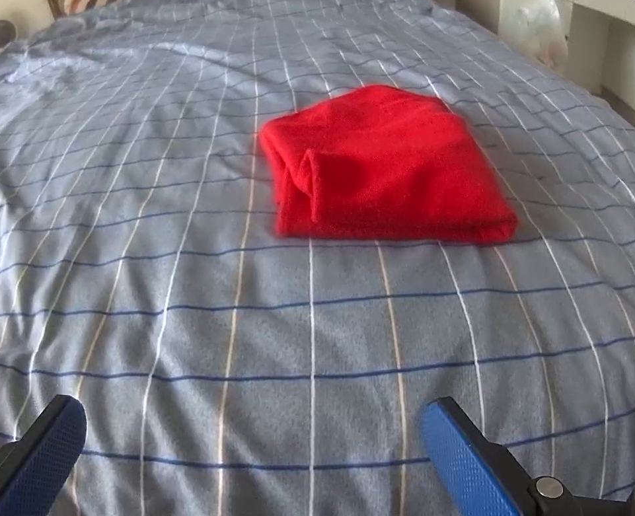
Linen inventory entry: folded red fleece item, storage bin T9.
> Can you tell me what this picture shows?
A folded red cloth lies on a bed with a grey-blue checked cover, with the blue-padded fingers of a gripper at the bottom edge.
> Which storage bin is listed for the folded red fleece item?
Bin T9
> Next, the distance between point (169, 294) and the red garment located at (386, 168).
Roughly 0.188 m
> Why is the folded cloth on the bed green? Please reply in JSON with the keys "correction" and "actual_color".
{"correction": "The folded cloth on the bed is not green.", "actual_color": "red"}
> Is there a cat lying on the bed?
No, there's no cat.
